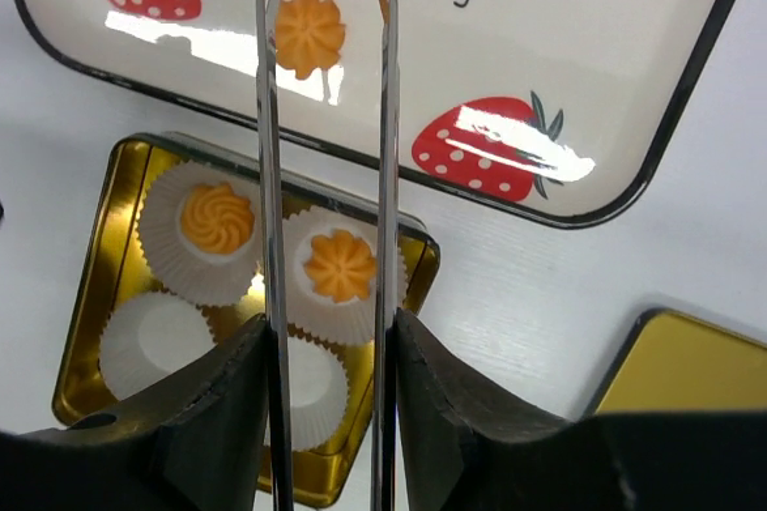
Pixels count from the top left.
(1) Taking max over x of the image's centre point and the white strawberry-printed tray @ (553, 56), which would be picked, the object or the centre?
Solution: the object
(2) Should the operator aim the camera further right or left to push the gold tin @ (115, 276) out of the frame sooner?
Solution: right
(3) Does the gold tin @ (115, 276) come after or before the image centre in a right-to-left scan?
Solution: after
